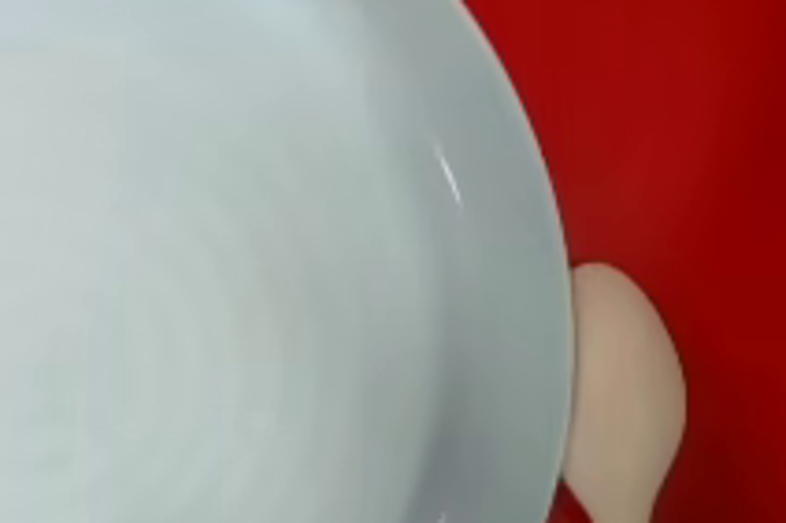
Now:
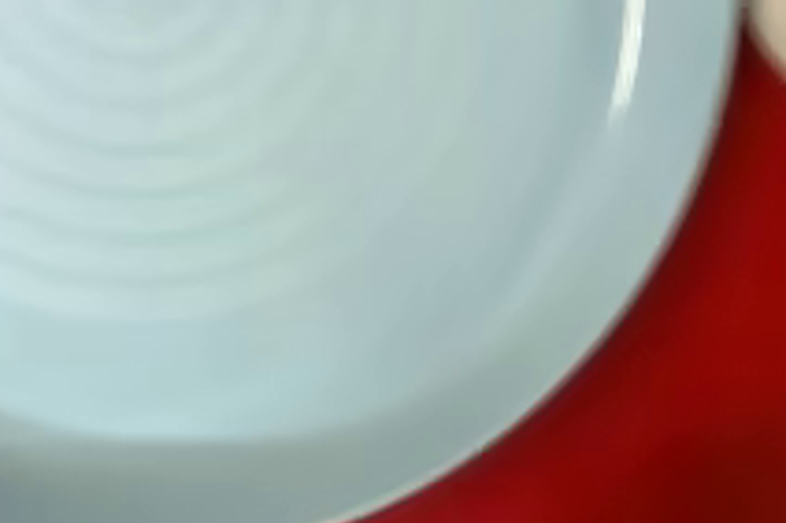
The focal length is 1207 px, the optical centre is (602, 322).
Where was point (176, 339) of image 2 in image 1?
out of view
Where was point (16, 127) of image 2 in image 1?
out of view
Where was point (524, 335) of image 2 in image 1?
out of view
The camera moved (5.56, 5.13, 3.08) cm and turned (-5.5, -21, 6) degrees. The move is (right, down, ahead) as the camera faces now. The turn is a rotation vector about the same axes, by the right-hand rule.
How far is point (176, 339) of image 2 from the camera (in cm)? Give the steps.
In image 1: out of view, so can't triangulate
Estimated depth ≈ 19.4 cm
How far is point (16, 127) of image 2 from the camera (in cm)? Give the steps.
In image 1: out of view, so can't triangulate
Estimated depth ≈ 18.6 cm
